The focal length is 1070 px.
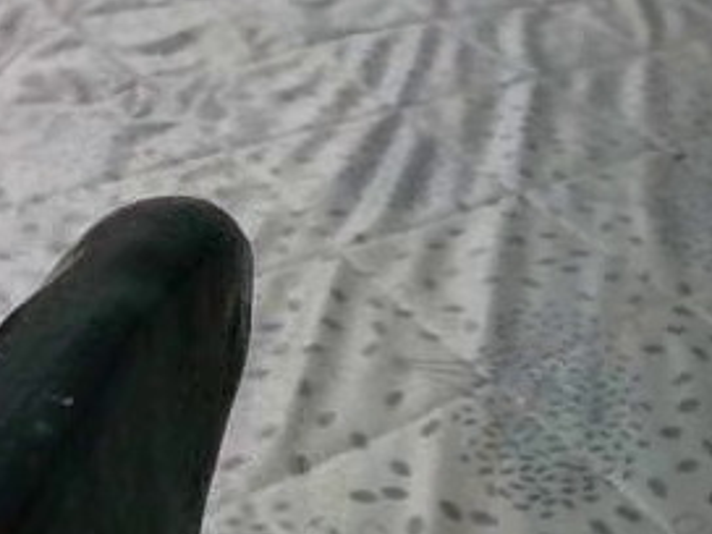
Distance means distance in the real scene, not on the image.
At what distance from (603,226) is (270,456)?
0.646 ft

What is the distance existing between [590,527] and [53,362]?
0.917 feet

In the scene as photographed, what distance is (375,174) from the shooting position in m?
0.504

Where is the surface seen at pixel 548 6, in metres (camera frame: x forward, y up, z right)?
(0.696, 0.176, 0.129)

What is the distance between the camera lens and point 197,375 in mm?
92

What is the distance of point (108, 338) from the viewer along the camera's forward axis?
76 millimetres

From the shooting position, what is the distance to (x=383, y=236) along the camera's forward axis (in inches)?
18.07

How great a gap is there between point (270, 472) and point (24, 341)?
10.94 inches

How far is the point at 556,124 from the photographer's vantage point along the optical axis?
1.818 ft

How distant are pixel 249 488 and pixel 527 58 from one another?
365 millimetres

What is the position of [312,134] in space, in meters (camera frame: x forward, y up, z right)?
(0.535, 0.066, -0.021)

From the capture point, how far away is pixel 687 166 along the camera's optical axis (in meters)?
0.520

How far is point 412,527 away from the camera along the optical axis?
1.077 feet

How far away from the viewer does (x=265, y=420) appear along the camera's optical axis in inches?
14.47

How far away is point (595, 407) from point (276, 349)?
0.117m

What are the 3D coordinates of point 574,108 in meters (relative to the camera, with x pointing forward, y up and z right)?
(0.570, 0.087, 0.120)

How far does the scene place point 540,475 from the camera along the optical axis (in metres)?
0.344

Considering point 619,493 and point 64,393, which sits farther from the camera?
point 619,493

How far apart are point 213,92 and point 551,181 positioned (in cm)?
18.8
